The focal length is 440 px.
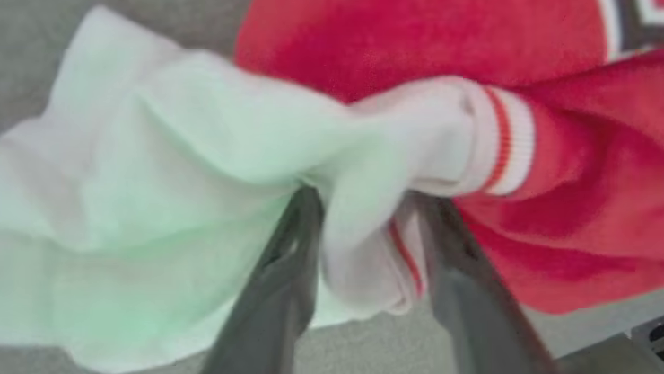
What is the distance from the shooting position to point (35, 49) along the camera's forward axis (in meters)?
0.10

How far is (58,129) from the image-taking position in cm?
9.7

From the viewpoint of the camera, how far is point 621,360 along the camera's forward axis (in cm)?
37.4

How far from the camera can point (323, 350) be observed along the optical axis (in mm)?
160

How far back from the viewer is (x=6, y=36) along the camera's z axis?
9.8cm

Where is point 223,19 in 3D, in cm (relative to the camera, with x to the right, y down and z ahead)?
(-2.4, -3.7, 9.7)

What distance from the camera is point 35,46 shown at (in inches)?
3.90

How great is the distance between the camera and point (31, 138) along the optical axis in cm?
9.8

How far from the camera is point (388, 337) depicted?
0.16 m

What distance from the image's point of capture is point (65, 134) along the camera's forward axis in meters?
0.10
